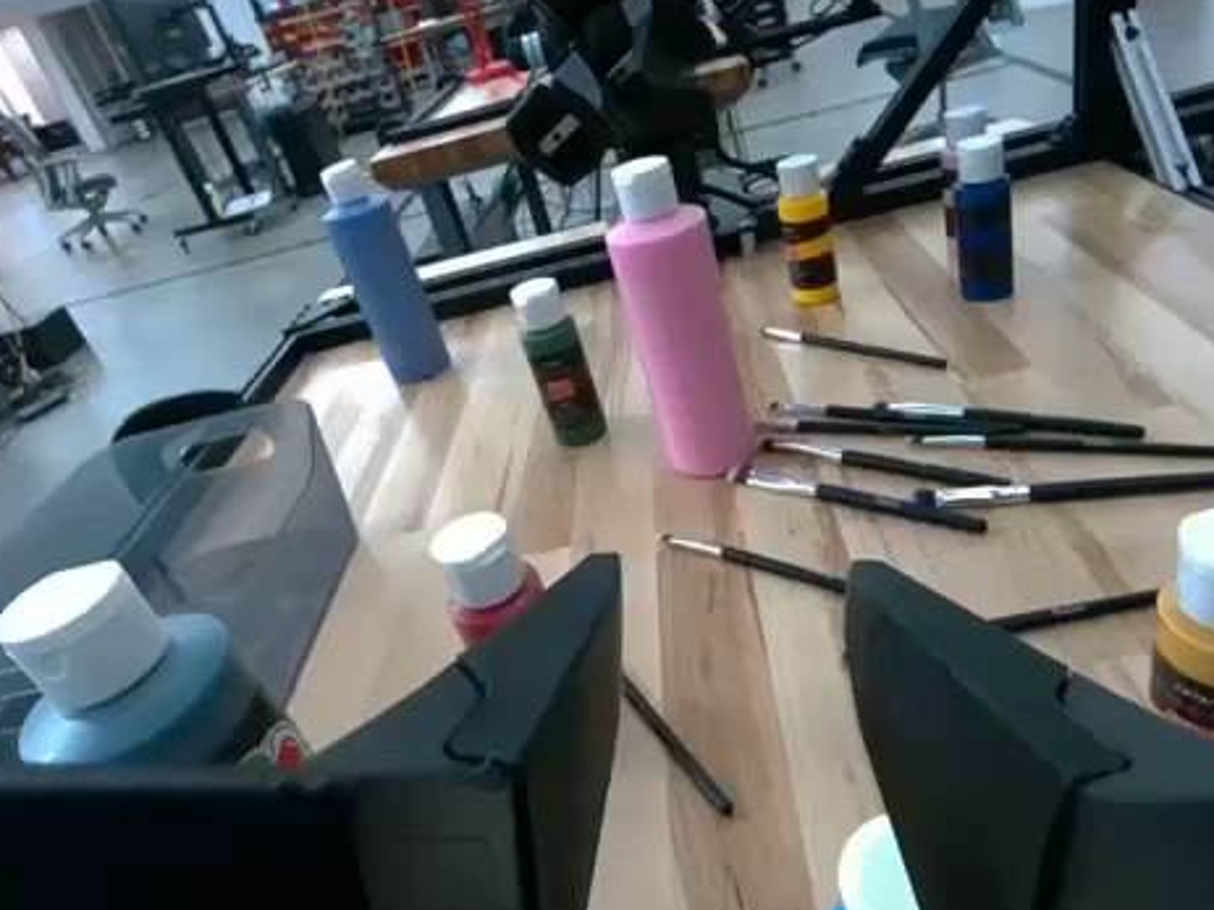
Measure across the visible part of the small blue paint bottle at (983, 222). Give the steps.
Real span ≈ 10.0 cm
Opposite edges: (980, 137), (987, 299)
Apparent span = √((987 − 980)² + (299 − 137)²) = 162 px
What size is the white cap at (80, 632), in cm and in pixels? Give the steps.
Real span ≈ 3.1 cm
Opposite edges: (42, 580), (122, 687)
Apparent span = √((122 − 42)² + (687 − 580)²) = 134 px
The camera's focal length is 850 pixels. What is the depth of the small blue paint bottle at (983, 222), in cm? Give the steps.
Distance = focal length × real span / apparent span = 850 × 10.0 / 162 = 52.5 cm
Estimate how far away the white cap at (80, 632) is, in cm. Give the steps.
Distance = focal length × real span / apparent span = 850 × 3.1 / 134 = 19.7 cm
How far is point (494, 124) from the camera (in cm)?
170.1
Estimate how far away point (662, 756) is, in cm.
31.3
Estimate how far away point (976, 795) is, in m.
0.07
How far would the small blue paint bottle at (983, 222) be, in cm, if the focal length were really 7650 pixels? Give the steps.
Distance = focal length × real span / apparent span = 7650 × 10.0 / 162 = 472.2 cm
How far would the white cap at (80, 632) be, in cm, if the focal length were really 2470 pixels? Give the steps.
Distance = focal length × real span / apparent span = 2470 × 3.1 / 134 = 57.1 cm
